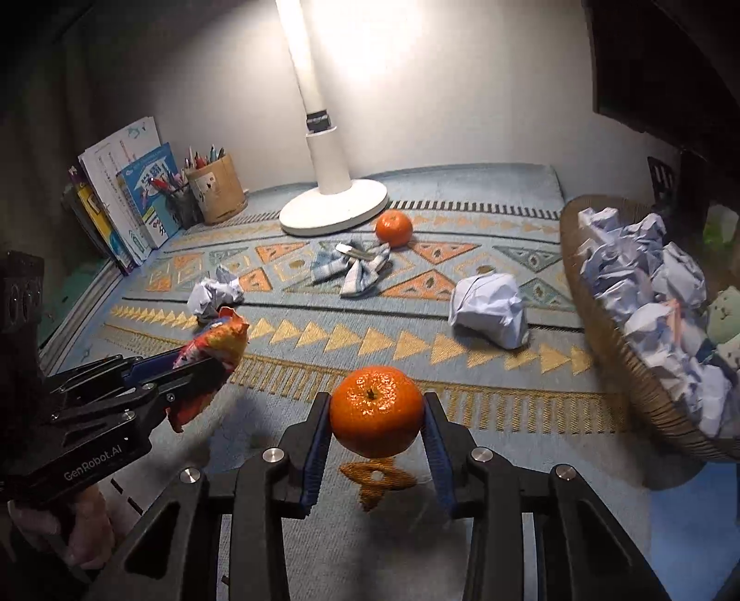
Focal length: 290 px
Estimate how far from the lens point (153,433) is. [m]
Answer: 0.19 m
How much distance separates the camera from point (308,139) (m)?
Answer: 0.33 m
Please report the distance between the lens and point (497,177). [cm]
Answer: 36 cm
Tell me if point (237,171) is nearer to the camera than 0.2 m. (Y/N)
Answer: N
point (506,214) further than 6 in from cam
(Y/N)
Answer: Y
